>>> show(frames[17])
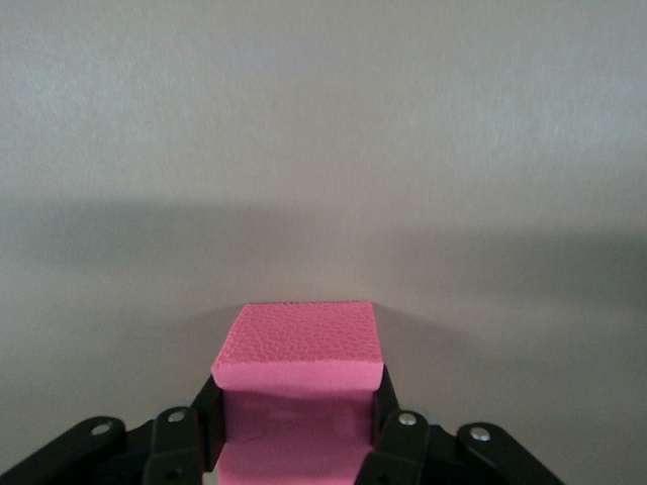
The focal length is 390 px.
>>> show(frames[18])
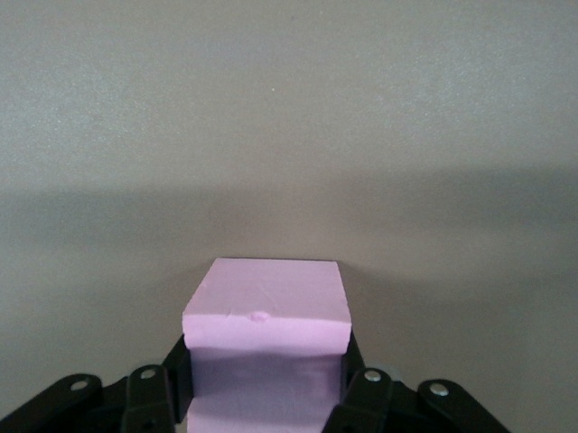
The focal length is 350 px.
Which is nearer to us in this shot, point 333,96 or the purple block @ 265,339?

purple block @ 265,339

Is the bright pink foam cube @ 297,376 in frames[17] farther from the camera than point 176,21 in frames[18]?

Nope.

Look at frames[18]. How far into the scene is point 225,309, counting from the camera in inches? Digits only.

5.0

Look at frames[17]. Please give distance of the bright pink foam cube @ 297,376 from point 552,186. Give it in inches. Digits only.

5.3

